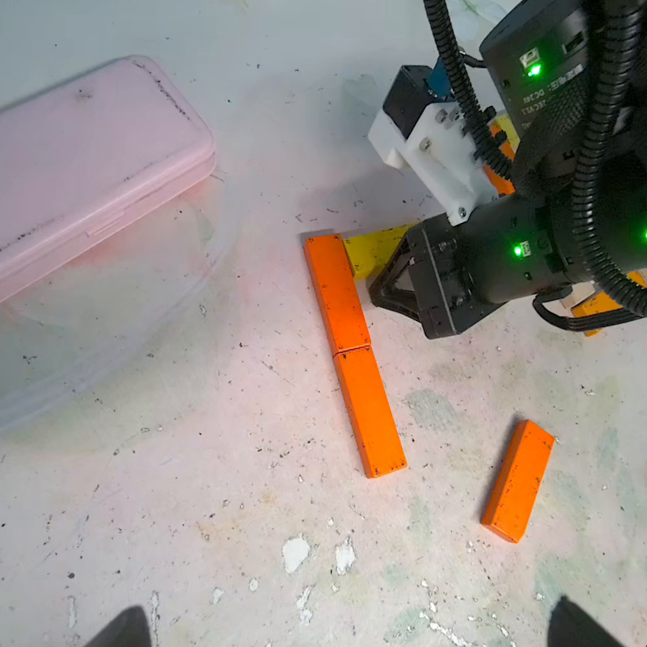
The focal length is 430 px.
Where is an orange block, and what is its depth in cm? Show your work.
Position in the image: (527, 457)
Opposite edges: (499, 535), (539, 427)
Size in pixels = √((539 - 499)² + (535 - 427)²) = 115 px
Physical size ≈ 8.8 cm
Depth = focal length · physical size / size in pixels = 430 · 8.8 / 115 = 32.9 cm
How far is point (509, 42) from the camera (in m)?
0.161
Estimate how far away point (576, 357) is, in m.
0.400
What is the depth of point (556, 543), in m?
0.352
